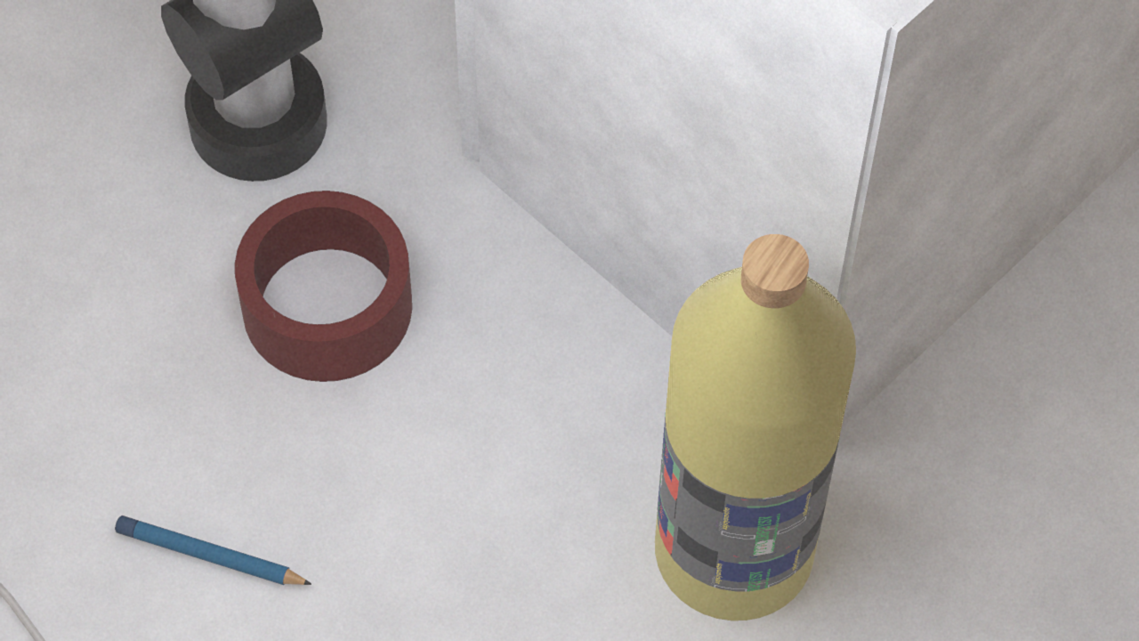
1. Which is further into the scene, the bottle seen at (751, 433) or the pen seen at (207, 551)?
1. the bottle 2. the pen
2
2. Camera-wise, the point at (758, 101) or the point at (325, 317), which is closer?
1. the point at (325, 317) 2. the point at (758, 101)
2
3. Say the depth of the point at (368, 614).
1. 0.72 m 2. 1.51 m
2
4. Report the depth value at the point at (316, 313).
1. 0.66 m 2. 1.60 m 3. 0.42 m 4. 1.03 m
2
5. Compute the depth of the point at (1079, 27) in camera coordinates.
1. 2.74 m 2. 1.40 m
2
